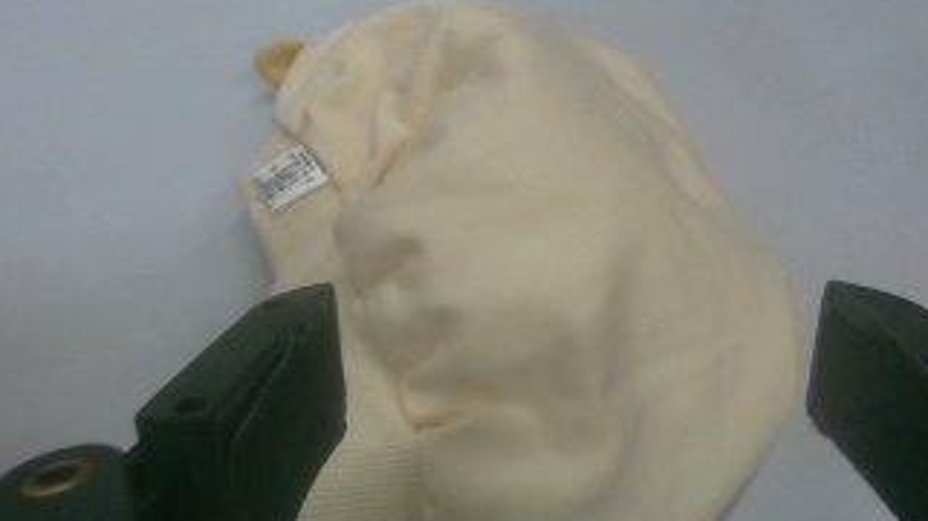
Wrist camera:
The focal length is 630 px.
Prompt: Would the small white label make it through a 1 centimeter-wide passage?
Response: No

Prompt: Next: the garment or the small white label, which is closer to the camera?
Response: The garment

